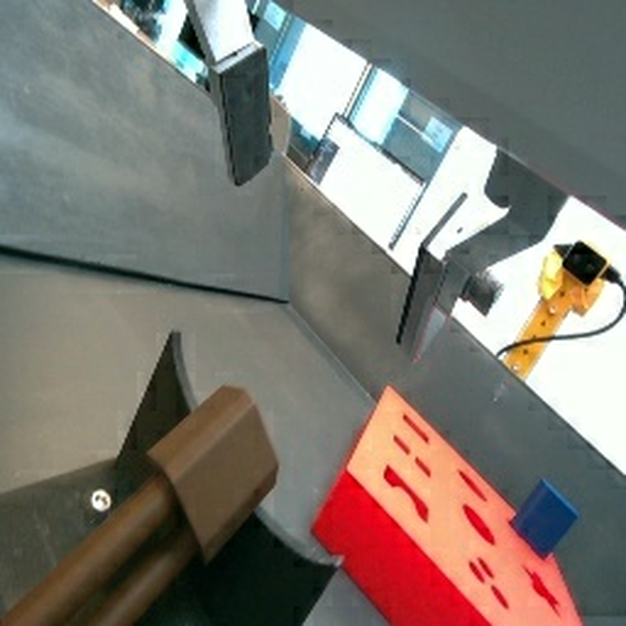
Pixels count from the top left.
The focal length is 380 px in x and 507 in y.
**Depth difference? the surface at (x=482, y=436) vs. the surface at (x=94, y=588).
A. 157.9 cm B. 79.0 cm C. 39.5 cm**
C.

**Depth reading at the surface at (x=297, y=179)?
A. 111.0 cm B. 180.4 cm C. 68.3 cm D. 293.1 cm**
C.

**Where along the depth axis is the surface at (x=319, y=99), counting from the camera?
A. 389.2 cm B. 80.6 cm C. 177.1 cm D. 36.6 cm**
A.

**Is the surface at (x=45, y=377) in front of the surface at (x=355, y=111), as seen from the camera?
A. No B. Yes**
B.

